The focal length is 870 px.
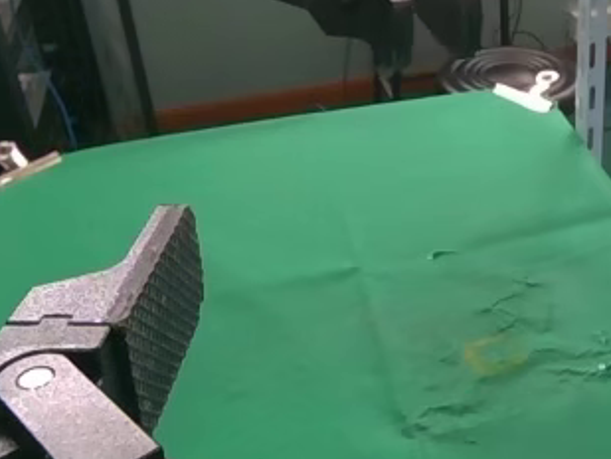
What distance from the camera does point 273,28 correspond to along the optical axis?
2.514 metres

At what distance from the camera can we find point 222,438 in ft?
1.964

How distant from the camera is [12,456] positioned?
104 mm

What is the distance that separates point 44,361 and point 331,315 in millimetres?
574

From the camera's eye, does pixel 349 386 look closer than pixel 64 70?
Yes

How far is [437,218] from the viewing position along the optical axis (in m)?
0.766

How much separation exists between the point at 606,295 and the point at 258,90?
2.049m

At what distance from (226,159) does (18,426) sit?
805mm

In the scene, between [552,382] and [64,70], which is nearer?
[552,382]

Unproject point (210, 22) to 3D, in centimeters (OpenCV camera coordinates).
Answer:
(-26.2, -59.0, 248.2)

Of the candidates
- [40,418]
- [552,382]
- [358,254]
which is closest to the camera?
[40,418]

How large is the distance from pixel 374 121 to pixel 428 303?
305mm

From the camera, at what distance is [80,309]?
12.6 centimetres

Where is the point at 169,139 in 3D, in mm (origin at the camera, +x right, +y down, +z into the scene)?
(-142, -98, 949)

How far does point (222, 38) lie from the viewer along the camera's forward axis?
8.243ft

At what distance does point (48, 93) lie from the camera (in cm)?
225.6

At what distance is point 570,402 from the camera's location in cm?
57.8

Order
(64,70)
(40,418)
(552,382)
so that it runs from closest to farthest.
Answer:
(40,418)
(552,382)
(64,70)

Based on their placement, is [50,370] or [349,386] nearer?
[50,370]

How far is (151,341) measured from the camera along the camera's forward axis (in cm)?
13.3

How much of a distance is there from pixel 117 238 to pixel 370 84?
1938 millimetres

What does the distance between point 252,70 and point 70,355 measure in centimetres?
251.4

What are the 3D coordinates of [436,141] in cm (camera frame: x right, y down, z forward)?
(13.6, -9.1, 87.9)
